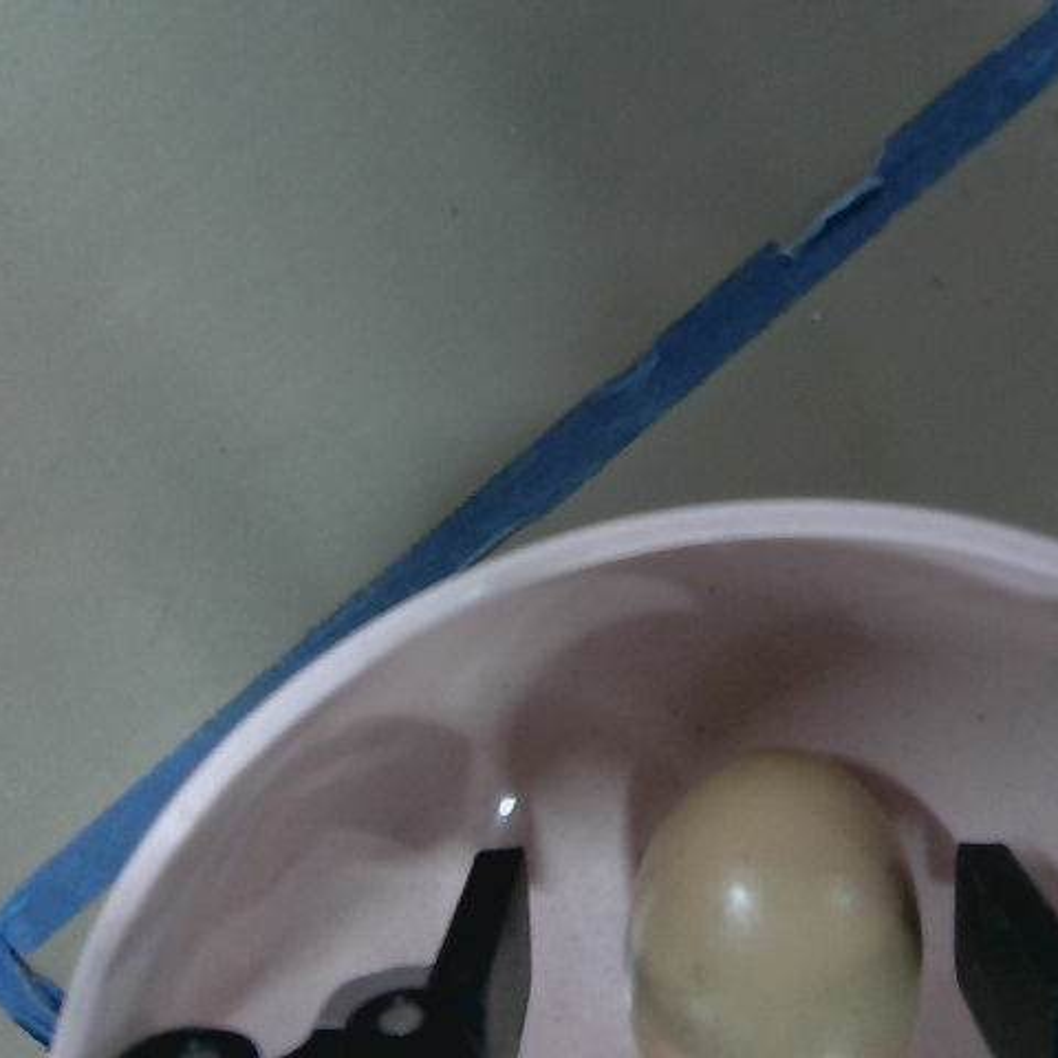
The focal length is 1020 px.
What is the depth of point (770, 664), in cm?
15.9
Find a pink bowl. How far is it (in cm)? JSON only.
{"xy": [1028, 695], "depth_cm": 15.3}
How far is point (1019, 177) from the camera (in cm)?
15.9
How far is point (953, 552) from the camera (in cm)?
16.0
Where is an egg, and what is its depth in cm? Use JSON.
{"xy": [772, 926], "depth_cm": 13.9}
